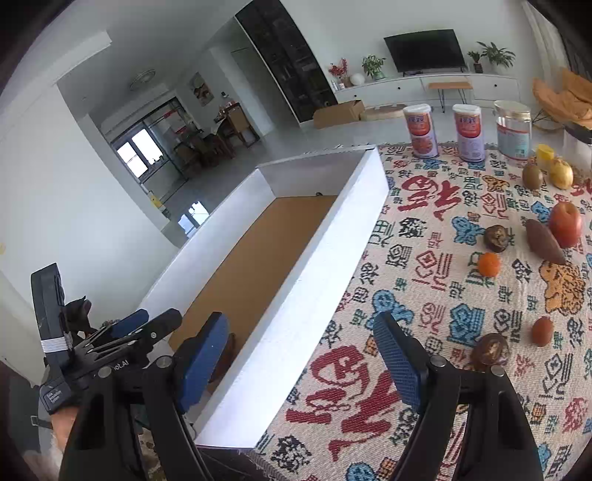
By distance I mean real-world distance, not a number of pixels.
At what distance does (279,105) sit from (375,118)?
96.39 inches

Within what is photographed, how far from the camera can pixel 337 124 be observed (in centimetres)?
251.8

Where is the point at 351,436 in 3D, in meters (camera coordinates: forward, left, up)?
(0.175, -0.054, -0.186)

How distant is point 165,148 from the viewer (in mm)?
4240

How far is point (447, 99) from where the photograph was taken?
5.375ft

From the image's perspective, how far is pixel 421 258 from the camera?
28.2 centimetres

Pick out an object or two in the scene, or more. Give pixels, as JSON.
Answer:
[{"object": "red apple", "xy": [564, 224]}, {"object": "small reddish-brown fruit", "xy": [542, 330]}, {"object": "yellow pear-like fruit", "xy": [560, 173]}, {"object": "green-brown kiwi", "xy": [533, 177]}]

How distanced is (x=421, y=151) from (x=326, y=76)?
111.74 inches

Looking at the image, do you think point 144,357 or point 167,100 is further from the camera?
point 167,100

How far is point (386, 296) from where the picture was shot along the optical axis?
0.272m

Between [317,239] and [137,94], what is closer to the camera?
[317,239]

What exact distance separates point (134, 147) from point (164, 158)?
85.3 centimetres

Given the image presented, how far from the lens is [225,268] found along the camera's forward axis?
1.515 ft

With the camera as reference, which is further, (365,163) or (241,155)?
(241,155)

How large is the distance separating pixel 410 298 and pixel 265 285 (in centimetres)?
23.0

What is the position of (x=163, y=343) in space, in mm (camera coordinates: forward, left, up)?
(376, 275, -179)

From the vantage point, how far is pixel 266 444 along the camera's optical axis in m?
0.199

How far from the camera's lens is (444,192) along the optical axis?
33.7cm
